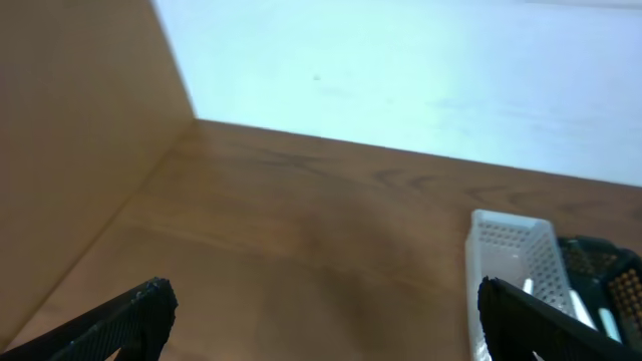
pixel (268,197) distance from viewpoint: 71.2 centimeters
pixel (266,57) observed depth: 70.5 centimeters
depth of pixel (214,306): 55.3 centimeters
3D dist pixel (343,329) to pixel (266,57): 56.1 centimeters
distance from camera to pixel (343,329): 52.4 centimeters
